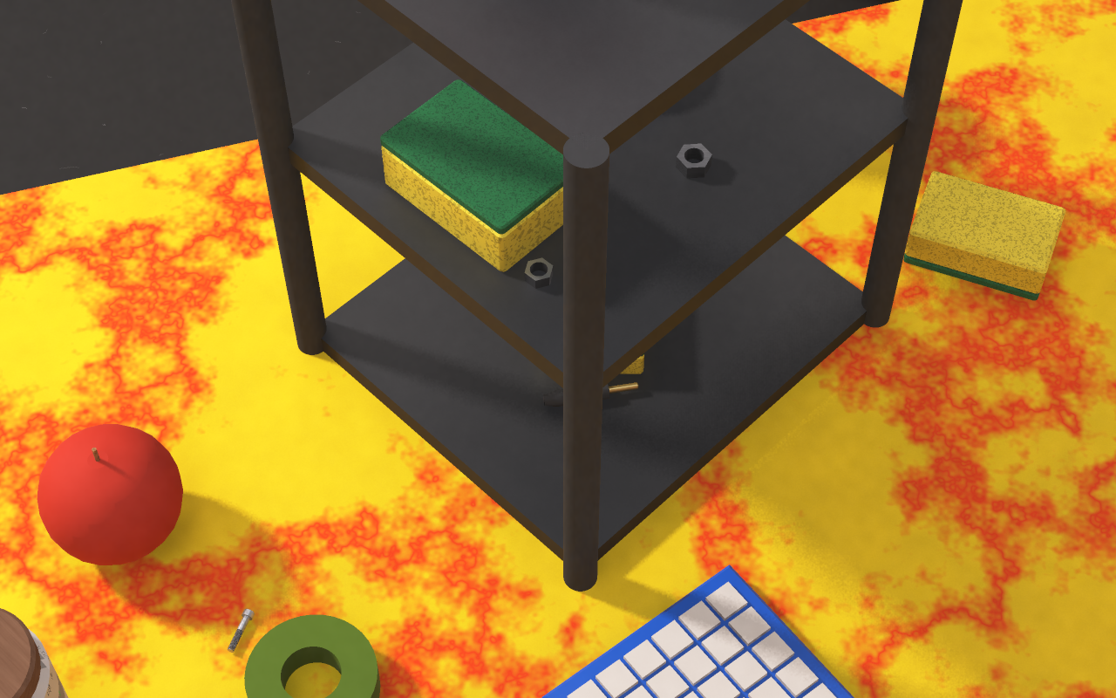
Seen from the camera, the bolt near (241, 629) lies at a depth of one thousand forty-two millimetres.
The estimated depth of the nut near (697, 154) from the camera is nine hundred ninety-eight millimetres.
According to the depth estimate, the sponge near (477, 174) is nine hundred forty-seven millimetres from the camera.
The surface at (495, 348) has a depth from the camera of one thousand one hundred forty millimetres.
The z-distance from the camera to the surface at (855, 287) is one thousand one hundred sixty-six millimetres.
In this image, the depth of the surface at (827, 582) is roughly one thousand sixty-four millimetres.
